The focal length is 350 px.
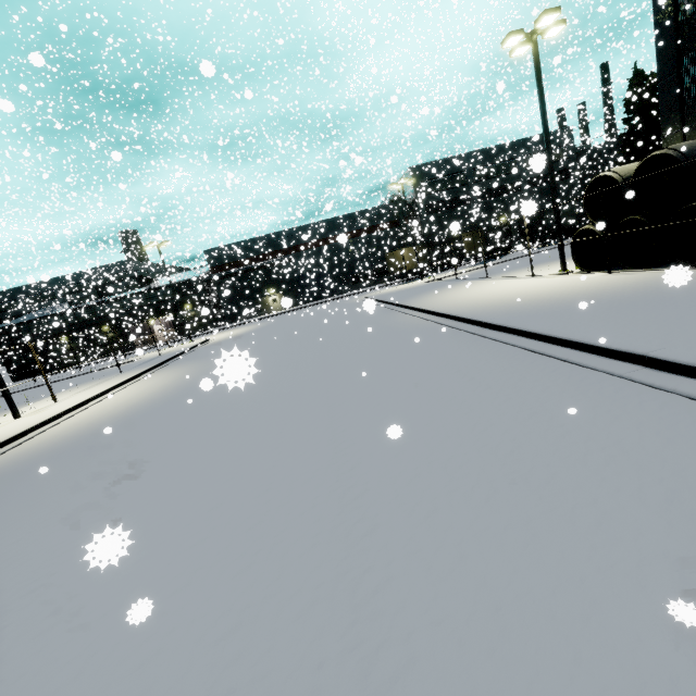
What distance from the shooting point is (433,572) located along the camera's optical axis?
2.84 meters

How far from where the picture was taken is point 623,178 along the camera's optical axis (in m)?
12.2

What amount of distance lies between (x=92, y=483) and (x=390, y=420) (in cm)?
570

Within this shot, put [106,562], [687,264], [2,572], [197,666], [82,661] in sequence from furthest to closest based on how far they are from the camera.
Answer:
1. [687,264]
2. [2,572]
3. [82,661]
4. [197,666]
5. [106,562]

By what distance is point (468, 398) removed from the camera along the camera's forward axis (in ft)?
19.3

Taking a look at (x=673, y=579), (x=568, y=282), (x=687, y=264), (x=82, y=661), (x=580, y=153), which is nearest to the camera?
(x=673, y=579)

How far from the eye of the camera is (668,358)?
4.84m

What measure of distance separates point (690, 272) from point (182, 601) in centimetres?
475

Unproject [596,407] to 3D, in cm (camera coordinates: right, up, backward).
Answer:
(329, -78, -460)

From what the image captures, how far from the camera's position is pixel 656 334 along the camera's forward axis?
19.1ft

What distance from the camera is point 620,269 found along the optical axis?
44.6ft

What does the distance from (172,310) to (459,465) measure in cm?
5369

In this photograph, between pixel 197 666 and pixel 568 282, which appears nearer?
pixel 197 666

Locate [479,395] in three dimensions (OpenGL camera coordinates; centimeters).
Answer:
(223, -80, -591)

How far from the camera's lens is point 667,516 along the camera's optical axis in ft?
9.16

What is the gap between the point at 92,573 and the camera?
394cm

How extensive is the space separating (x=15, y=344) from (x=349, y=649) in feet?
217

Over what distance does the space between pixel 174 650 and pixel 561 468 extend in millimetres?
3891

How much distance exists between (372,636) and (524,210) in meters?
3.42

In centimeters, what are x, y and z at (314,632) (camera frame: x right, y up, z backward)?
(-25, -213, -261)

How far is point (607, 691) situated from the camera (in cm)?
187

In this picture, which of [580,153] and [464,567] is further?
[580,153]

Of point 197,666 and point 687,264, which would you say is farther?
point 687,264
